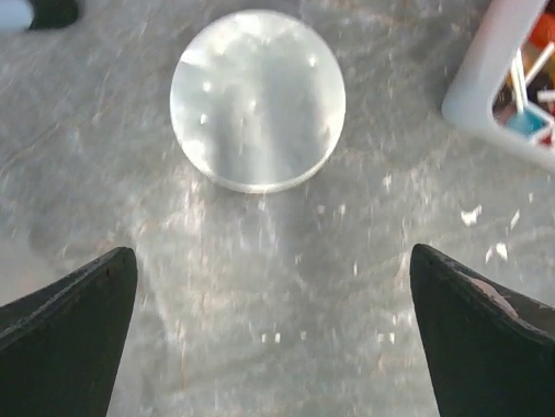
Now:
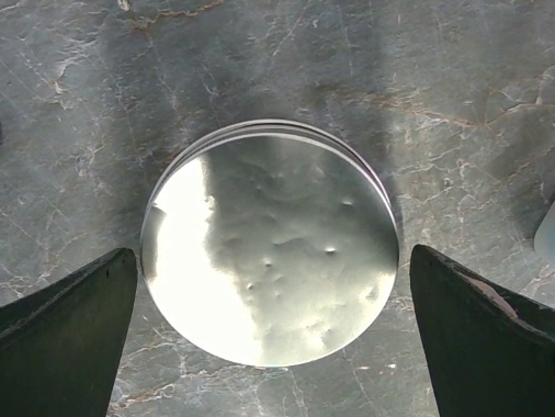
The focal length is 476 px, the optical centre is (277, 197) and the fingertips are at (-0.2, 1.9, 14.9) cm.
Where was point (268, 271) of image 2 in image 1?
[255, 110]
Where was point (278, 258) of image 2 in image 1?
[262, 101]
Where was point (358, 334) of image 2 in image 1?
[316, 166]
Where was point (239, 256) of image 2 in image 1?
[236, 97]
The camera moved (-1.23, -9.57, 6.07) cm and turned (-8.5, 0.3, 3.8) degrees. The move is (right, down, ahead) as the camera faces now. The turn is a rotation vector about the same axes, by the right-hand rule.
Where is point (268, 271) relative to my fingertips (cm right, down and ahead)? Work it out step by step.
Same point in image 1: (255, 110)
Lens distortion: small
Corrected for the turn = (255, 110) rotated by (8.5, -0.3, -3.8) degrees = (243, 36)
Disparity in y = 36 − 271 = -235 px
Pixels from centre = 36 − 197 = -161 px
Depth = (focal length × move down − pixels from centre × move ahead) / disparity = (476 × (-9.57) − (-161) × 6.07) / (-235) = (-4555.32 − (-977.27)) / (-235) = -3578.05 / (-235) = 15.2 cm
Right of the camera = (x − centre x) × depth / focal length = (268 − 277) × 15.2 / 476 = -0.3 cm
Down from the camera = (y − centre y) × depth / focal length = (271 − 197) × 15.2 / 476 = 2.4 cm
Offset = (right, down, depth) − fingertips = (-0.3, 2.4, 15.2) − (-0.2, 1.9, 14.9) = (-0.1, 0.5, 0.3) cm
Is that point where the fingertips would close? yes
